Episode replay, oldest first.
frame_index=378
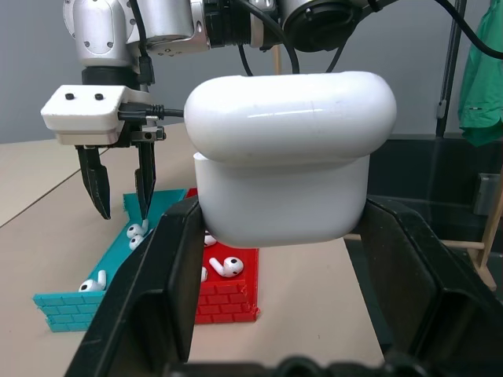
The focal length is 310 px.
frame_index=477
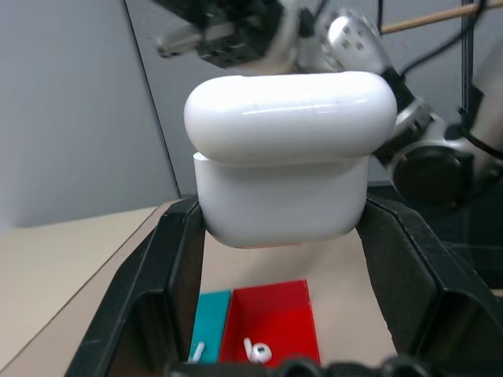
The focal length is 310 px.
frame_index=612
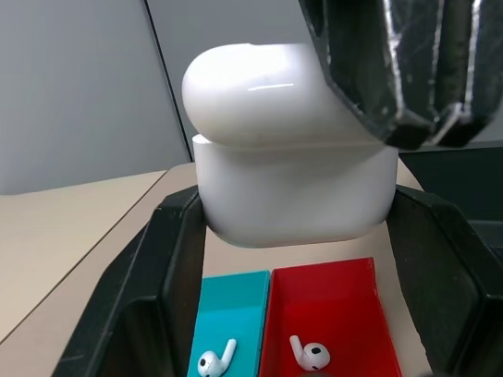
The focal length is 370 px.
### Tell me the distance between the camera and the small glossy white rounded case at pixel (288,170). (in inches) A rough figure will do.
3 inches

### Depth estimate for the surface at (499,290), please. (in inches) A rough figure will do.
2 inches

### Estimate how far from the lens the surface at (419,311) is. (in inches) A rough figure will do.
3 inches

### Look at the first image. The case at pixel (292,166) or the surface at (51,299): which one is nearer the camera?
the case at pixel (292,166)

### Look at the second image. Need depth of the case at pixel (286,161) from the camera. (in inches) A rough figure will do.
3 inches

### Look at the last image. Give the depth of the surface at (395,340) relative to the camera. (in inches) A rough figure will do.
9 inches

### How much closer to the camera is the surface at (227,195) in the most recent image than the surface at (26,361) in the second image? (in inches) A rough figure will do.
9 inches

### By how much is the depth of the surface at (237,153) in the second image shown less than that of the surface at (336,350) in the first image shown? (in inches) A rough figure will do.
4 inches

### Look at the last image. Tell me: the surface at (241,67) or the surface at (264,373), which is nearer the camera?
the surface at (241,67)

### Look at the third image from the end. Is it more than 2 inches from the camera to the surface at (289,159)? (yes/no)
yes

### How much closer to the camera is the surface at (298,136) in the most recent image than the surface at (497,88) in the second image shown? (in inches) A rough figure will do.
7 inches

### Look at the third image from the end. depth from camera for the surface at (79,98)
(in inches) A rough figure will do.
9 inches

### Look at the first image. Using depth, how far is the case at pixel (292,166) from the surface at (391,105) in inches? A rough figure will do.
1 inch

